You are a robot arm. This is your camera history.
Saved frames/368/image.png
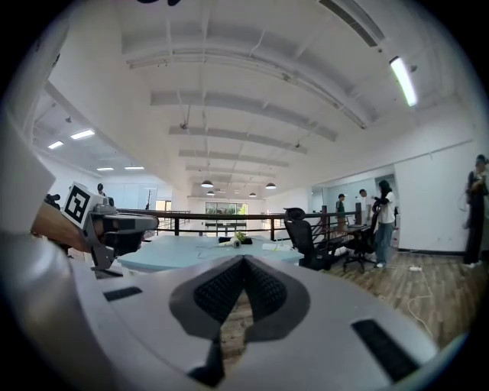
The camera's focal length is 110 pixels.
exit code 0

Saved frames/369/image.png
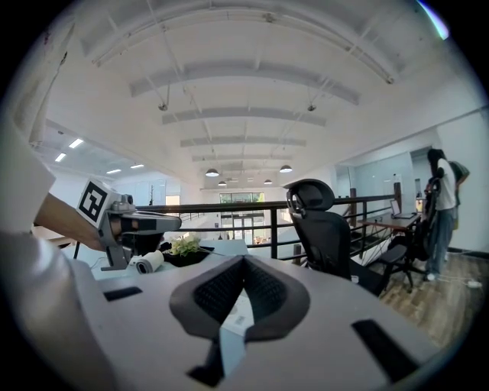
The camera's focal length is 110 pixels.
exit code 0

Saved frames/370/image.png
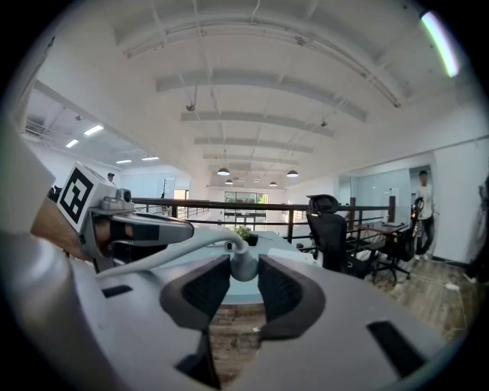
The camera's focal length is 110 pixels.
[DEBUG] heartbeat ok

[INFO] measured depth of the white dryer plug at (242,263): 0.10 m.
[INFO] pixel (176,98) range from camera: 2.30 m.
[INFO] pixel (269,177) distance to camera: 6.25 m.
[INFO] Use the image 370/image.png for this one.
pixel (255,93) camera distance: 2.37 m.
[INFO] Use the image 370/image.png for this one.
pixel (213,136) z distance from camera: 4.46 m.
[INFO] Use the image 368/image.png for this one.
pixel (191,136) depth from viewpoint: 3.70 m.
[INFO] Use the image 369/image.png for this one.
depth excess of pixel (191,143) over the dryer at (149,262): 3.96 m.
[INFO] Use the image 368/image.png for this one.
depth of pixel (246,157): 5.40 m.
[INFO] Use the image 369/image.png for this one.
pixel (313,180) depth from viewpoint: 0.45 m.
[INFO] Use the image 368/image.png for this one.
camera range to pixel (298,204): 5.38 m.
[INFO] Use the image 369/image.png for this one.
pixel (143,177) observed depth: 4.75 m.
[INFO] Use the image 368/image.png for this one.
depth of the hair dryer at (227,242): 0.96 m.
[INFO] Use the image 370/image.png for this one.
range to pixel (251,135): 4.43 m.
